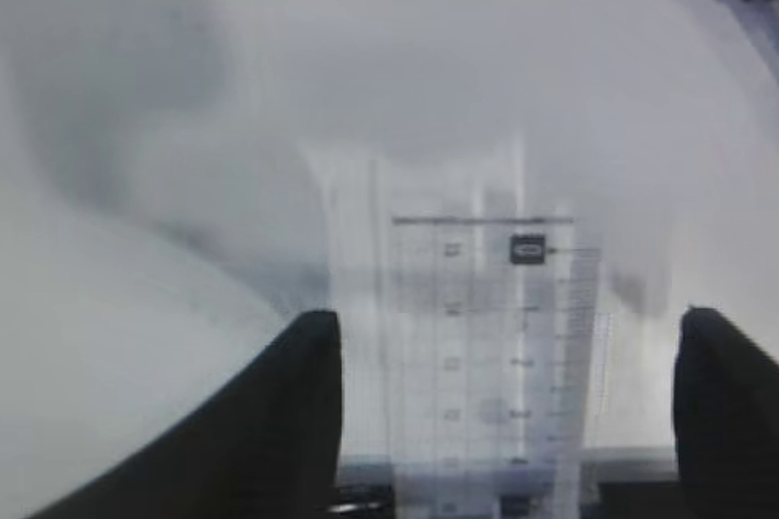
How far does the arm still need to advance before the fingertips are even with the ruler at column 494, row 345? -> 1.4 cm
